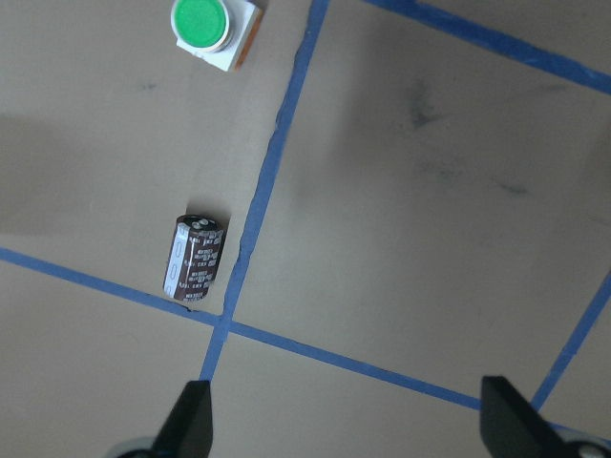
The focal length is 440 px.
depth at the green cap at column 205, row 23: 0.200 meters
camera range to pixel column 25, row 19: 0.264 meters
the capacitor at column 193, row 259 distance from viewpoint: 0.275 meters
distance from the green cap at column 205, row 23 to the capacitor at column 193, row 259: 0.137 meters
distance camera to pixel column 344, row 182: 0.285 meters
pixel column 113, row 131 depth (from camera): 0.283 meters
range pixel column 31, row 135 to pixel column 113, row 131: 0.055 meters
